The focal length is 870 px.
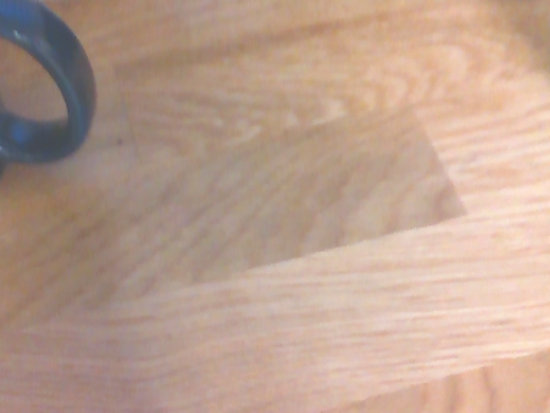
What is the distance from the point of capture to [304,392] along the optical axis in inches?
9.74

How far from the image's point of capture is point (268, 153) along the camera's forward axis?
0.290m

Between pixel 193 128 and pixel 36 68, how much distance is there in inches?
2.41

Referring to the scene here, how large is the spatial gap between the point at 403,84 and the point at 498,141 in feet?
0.125

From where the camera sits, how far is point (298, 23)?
32.2cm

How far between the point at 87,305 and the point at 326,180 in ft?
0.285

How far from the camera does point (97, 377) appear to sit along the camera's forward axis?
245 millimetres

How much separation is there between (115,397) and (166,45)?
5.21 inches

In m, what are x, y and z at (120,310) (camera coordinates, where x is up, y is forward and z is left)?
(-0.031, 0.256, 0.046)

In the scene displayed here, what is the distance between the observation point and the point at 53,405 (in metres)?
0.240

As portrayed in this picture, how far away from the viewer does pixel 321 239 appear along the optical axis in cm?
27.4

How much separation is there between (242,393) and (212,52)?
0.128 metres

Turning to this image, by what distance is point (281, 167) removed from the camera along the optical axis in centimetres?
28.8

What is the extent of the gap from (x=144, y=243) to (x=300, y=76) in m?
0.085

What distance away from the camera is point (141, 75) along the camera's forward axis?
1.000 feet

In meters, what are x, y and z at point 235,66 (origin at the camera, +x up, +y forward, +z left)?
(0.050, 0.310, 0.014)

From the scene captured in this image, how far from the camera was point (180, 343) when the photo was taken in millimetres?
252

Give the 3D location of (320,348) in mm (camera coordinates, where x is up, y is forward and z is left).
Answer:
(-41, 254, -13)
